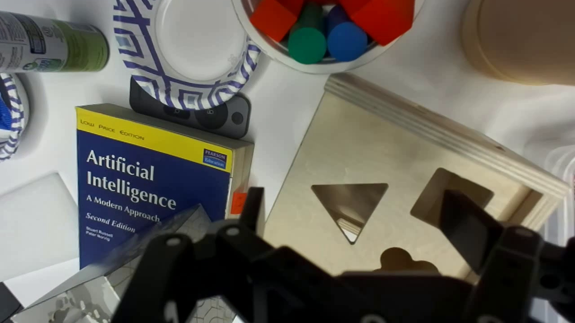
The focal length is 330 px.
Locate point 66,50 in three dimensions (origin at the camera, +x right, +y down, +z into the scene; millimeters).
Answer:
(-214, -108, 316)

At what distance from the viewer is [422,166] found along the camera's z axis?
7.67 inches

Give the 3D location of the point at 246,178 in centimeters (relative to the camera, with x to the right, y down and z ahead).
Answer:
(-4.8, 1.8, 36.5)

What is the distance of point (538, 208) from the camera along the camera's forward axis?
0.589ft

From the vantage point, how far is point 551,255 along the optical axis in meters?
0.111

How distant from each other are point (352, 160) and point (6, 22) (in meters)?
0.298

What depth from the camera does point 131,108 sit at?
38.2 centimetres

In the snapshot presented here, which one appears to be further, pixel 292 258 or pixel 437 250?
pixel 437 250

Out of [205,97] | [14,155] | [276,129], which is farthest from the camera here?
[14,155]

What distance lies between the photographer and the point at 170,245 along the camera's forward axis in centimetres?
10.4

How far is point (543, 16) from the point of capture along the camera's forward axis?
163 millimetres

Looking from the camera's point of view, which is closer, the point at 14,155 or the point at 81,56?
the point at 81,56

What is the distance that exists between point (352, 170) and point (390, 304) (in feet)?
0.417

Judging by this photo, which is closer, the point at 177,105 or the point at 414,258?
the point at 414,258

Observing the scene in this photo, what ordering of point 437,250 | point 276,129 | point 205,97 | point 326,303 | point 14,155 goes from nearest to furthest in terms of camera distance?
point 326,303 < point 437,250 < point 205,97 < point 276,129 < point 14,155

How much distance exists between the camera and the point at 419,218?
205 mm

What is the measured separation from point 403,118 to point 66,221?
46.9 centimetres

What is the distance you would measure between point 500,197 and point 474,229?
0.244 feet

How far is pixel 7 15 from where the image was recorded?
0.272m

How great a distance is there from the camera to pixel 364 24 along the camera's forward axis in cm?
22.8

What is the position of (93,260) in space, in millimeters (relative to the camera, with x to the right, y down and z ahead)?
(-240, 120, 403)

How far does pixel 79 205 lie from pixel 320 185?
0.316 metres

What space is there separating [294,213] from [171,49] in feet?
0.771
